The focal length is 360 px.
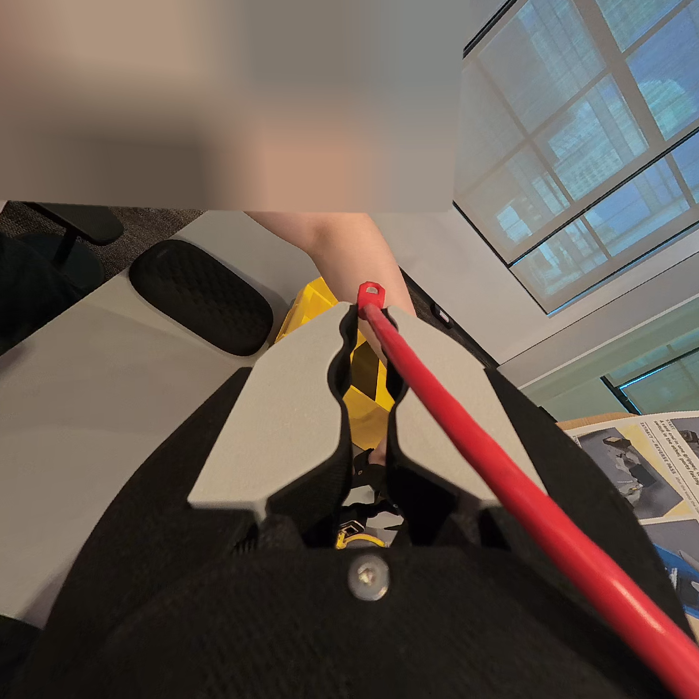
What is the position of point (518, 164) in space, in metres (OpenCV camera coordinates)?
(1.347, -1.469, 2.637)

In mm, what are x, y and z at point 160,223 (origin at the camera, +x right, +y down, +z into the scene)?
(-773, -530, 1506)

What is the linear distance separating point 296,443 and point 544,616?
0.050 metres

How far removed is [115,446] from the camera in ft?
1.123

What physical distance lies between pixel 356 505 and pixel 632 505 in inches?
13.21

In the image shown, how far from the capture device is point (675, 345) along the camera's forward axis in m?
3.474

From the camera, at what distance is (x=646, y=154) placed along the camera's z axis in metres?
2.474

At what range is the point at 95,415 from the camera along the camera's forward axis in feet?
1.131

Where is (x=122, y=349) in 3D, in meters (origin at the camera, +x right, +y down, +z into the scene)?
(-0.234, -0.002, 0.390)

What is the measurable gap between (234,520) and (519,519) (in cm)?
4.7

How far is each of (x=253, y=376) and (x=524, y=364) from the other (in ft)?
12.786

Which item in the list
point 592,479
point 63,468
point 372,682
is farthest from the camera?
point 63,468

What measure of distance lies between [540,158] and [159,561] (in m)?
3.337

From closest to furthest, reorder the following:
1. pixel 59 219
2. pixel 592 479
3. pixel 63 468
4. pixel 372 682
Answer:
pixel 372 682, pixel 592 479, pixel 63 468, pixel 59 219

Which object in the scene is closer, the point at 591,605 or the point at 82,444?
the point at 591,605

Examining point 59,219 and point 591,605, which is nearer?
point 591,605

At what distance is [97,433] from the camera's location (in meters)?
0.338

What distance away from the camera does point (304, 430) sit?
0.262 feet

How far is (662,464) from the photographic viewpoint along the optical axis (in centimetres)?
43.3

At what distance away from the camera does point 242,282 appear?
0.544m

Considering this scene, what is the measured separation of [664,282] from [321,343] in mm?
3923

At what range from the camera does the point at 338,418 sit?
0.082m
